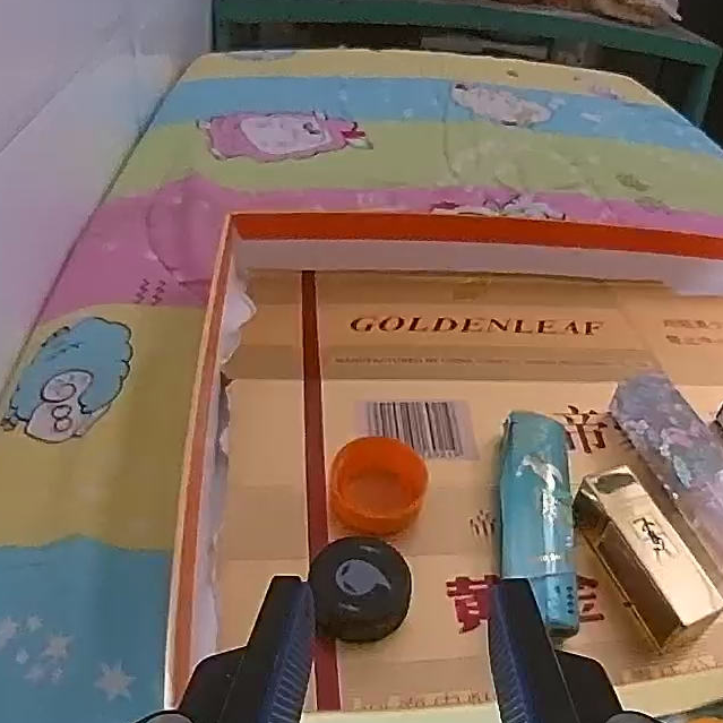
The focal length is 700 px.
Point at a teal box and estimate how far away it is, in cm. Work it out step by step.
Position in the image: (538, 509)
Endpoints: (496, 527), (574, 523)
Apparent span = sqrt((574 - 496)^2 + (527 - 523)^2) = 78 px
Actual span: about 2.5 cm
Distance = focal length * actual span / apparent span = 700 * 2.5 / 78 = 22.4 cm
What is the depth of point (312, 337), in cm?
28.3
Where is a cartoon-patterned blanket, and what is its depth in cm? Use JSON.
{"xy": [419, 139], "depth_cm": 47.4}
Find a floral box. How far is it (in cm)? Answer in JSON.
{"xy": [690, 473], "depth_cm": 22.5}
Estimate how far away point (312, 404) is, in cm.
24.9
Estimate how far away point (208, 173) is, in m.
0.404
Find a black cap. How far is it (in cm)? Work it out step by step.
Position in the image: (360, 590)
Endpoints: (360, 536), (360, 644)
Apparent span = 644 - 536 = 108 px
Actual span: about 3.1 cm
Distance = focal length * actual span / apparent span = 700 * 3.1 / 108 = 20.1 cm
